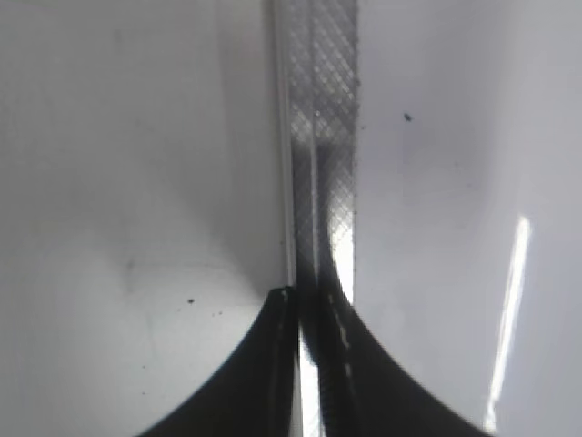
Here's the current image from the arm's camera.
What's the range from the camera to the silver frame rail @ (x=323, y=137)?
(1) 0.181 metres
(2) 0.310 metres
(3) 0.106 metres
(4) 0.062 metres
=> 3
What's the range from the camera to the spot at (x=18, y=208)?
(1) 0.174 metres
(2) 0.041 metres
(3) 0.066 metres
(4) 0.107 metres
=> 4
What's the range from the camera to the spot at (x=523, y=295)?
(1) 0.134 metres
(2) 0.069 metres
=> 1
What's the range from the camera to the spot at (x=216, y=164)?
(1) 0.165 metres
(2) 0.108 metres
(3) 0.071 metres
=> 2
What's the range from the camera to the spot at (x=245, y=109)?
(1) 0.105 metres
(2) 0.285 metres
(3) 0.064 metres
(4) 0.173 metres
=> 1
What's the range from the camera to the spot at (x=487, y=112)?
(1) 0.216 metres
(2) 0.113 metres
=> 2
